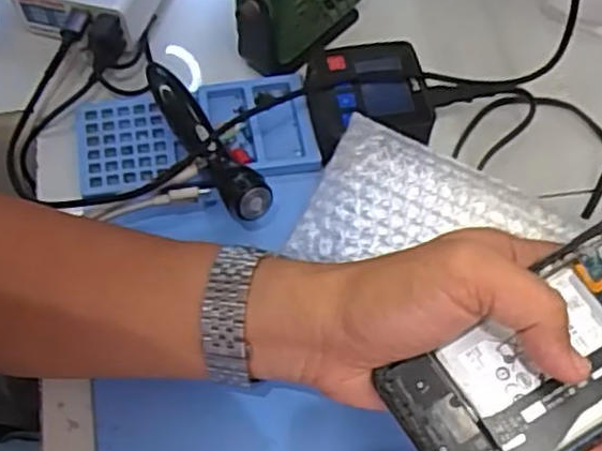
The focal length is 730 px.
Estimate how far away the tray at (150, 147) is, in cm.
46.3
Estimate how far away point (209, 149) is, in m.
0.430
